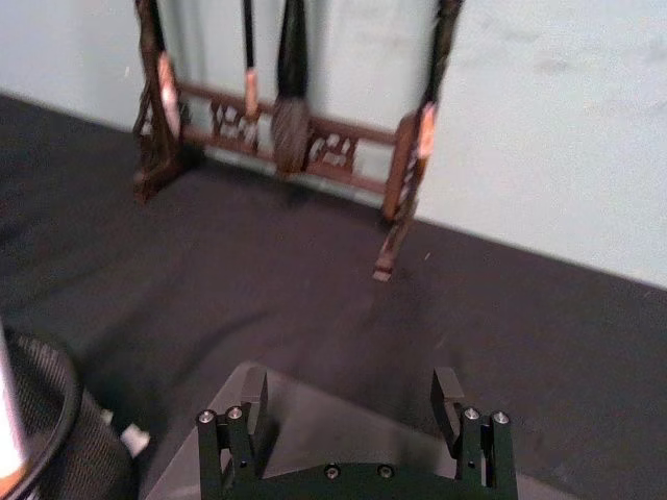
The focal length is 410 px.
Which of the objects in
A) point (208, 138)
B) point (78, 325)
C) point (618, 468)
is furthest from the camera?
point (208, 138)

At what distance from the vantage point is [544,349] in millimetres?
299

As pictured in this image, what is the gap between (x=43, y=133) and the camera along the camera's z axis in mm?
488

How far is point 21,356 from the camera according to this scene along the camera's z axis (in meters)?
0.183

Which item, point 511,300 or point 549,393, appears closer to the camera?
point 549,393

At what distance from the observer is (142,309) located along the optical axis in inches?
12.04

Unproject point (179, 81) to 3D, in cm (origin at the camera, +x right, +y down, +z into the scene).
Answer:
(-13.7, -15.3, 37.0)

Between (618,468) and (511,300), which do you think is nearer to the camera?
(618,468)

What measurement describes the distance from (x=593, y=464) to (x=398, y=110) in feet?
0.956

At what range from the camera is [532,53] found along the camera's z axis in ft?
0.955

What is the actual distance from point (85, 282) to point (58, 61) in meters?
0.345

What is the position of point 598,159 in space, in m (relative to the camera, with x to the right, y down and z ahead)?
(0.207, -0.070, 0.314)

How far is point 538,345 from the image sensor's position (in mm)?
301

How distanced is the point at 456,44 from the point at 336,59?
0.102 metres

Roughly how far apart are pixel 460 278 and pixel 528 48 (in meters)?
0.181

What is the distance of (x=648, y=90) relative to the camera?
0.908ft

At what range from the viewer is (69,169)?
436 millimetres
